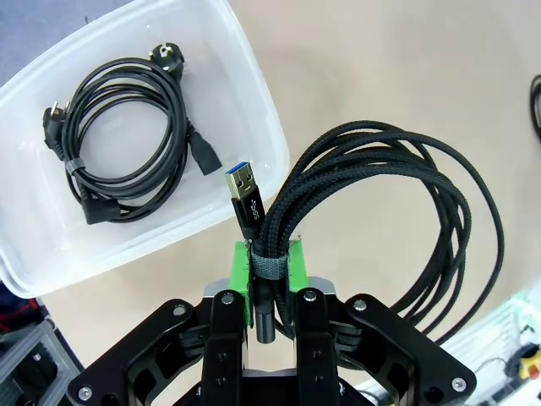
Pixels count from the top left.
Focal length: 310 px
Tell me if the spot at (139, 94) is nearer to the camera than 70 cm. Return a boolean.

True

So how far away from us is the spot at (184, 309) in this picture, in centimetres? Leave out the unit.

10.6

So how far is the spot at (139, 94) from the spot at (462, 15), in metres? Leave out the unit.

0.478

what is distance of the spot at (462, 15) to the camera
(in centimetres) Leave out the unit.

33.9

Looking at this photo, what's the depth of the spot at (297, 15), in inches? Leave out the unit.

12.9

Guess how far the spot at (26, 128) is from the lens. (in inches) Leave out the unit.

11.3

